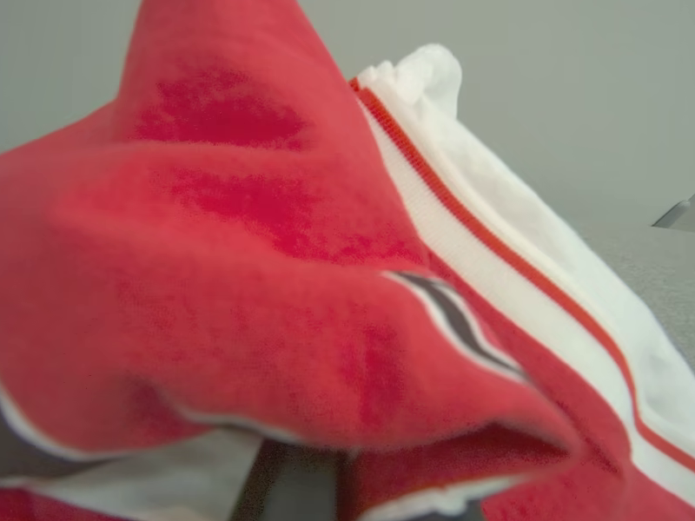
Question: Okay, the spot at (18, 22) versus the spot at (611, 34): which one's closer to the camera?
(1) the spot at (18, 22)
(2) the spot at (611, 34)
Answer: 1

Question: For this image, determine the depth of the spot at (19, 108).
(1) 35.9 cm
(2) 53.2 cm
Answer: 1

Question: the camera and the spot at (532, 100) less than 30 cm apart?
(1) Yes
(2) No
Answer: 2

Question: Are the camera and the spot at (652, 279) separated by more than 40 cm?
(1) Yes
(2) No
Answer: 2

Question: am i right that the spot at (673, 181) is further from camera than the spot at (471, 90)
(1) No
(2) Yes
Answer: 2

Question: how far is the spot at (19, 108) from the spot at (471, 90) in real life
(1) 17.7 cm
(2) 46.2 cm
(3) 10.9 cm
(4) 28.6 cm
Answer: 2

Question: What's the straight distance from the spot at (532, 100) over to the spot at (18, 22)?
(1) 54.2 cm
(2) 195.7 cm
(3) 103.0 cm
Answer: 1

